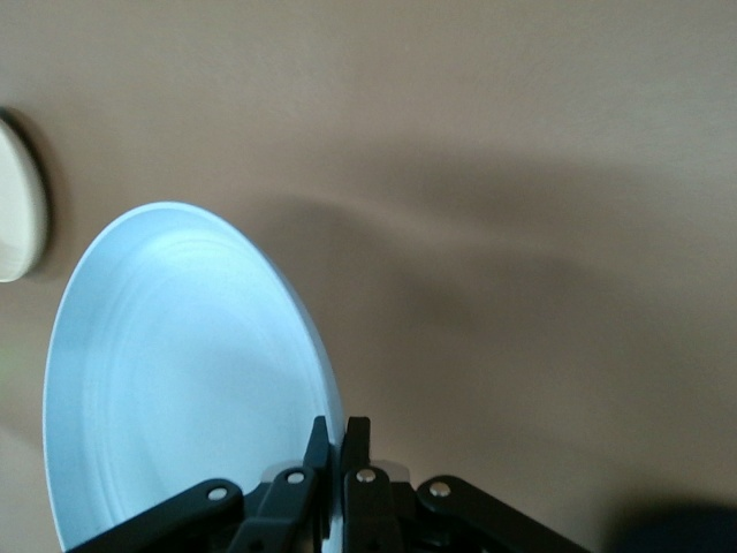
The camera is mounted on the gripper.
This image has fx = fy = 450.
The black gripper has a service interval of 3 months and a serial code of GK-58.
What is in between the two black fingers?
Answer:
The rim of a light blue plate is between them.
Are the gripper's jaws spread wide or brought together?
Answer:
The jaws are brought close together.
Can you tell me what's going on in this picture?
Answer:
A black gripper is holding a light blue plate by its edge against a plain beige surface, with a rounded off-white object partly visible at the left.
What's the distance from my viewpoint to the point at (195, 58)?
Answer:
13.5 inches
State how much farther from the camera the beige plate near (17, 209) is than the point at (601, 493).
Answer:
7.8 inches
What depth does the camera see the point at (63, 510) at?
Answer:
8.5 inches
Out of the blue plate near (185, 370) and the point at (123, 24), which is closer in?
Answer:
the blue plate near (185, 370)
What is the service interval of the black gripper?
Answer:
3 months
